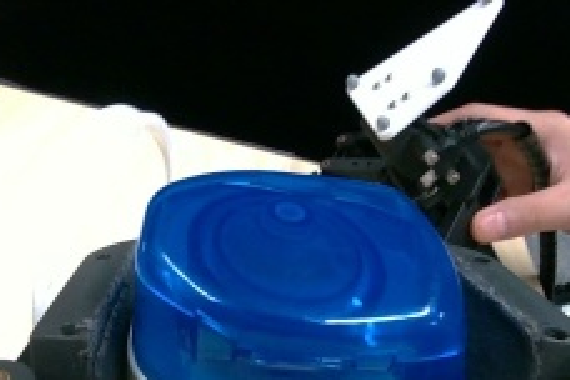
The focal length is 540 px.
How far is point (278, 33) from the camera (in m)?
1.224
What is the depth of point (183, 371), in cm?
7.4
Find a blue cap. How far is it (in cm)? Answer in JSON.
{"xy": [301, 318], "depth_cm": 7.1}
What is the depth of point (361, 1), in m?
1.145
